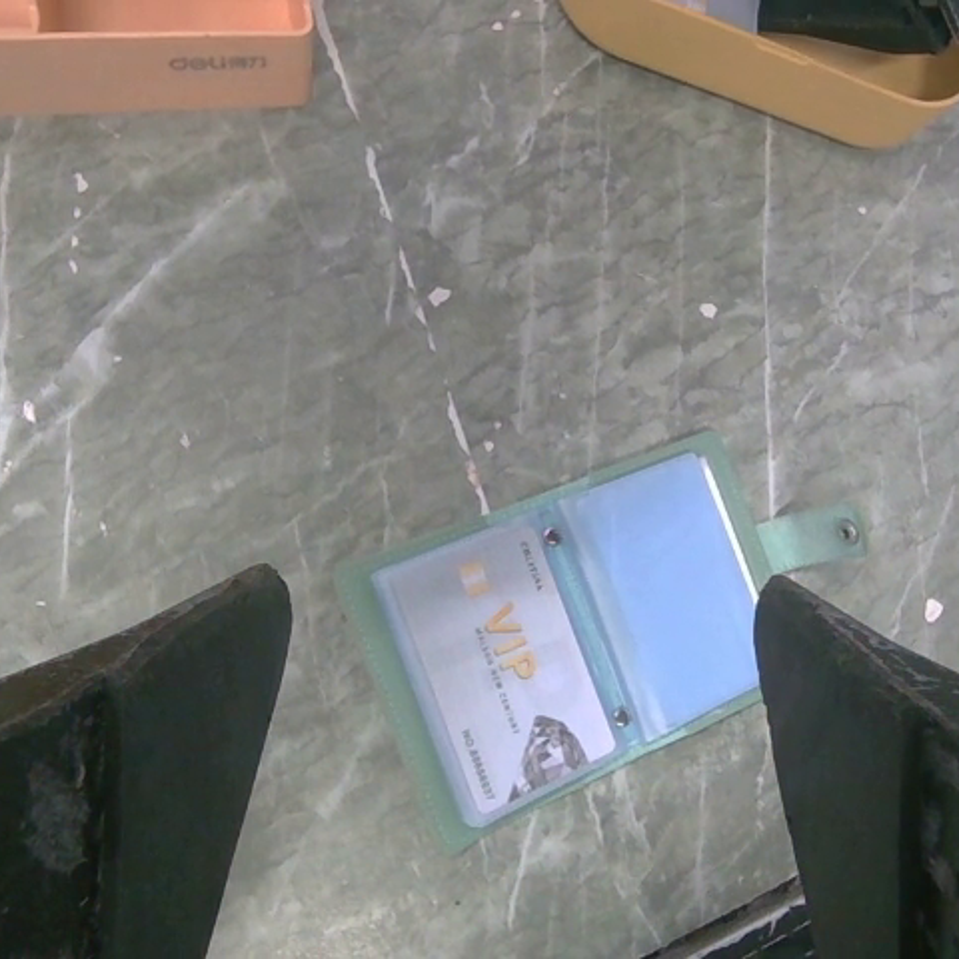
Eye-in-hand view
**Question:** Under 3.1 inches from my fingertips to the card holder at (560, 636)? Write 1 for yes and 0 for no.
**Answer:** 0

